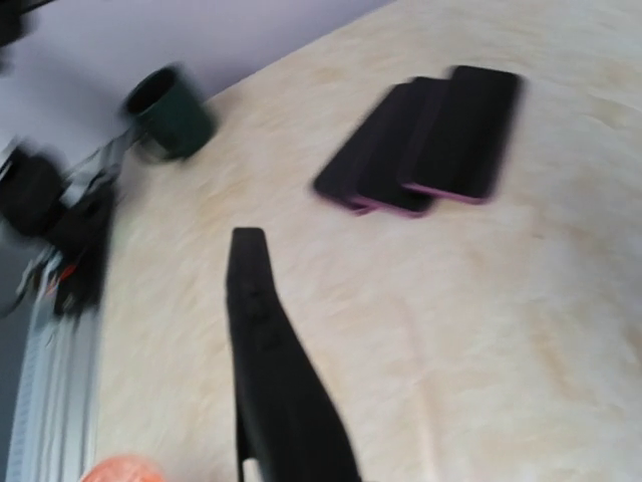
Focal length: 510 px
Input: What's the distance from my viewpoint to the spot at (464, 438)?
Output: I'd estimate 11.4 inches.
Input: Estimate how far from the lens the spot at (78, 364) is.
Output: Roughly 19.2 inches from the viewpoint.
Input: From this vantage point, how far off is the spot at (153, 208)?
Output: Somewhere near 23.0 inches.
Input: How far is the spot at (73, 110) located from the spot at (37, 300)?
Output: Best guess: 11.1 inches.
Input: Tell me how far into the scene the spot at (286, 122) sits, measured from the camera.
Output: 22.1 inches from the camera.
